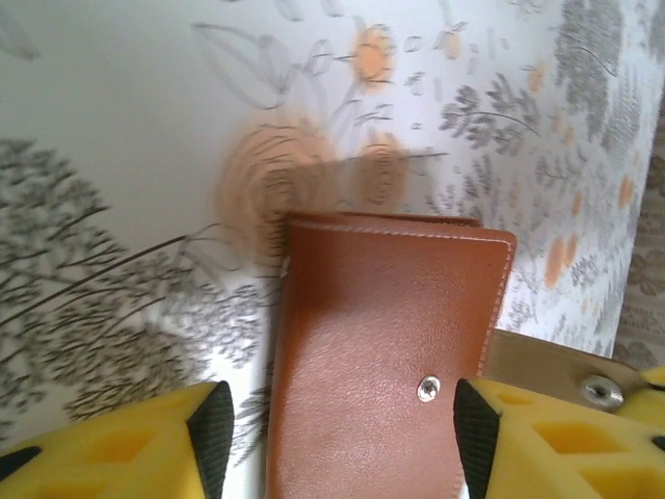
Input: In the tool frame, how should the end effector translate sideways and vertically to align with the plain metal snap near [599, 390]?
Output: Go 9 centimeters to the right and 3 centimeters down.
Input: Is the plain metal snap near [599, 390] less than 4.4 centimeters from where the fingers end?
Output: No
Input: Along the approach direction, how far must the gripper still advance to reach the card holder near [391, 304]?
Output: Close to 3 centimeters.
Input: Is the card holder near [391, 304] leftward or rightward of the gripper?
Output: I'd say right.
